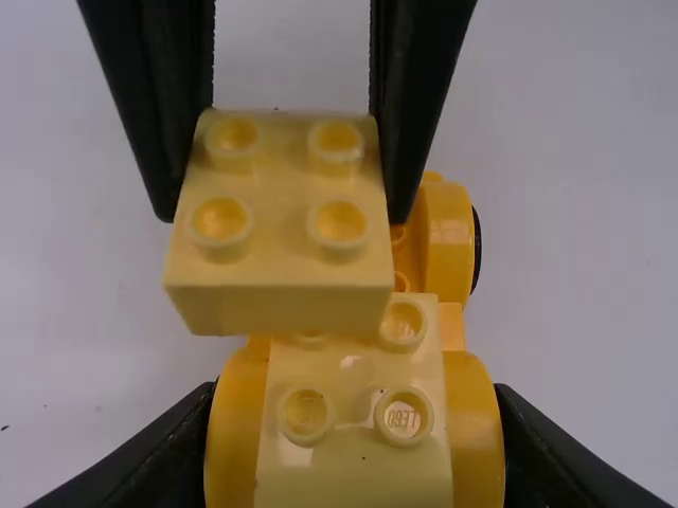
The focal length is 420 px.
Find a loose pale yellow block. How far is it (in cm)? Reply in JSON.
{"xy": [282, 275], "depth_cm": 5.9}
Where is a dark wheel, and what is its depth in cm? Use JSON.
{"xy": [477, 253], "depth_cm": 10.3}
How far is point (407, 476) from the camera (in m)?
0.066
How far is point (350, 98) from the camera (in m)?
0.163
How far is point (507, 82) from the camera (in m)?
0.169
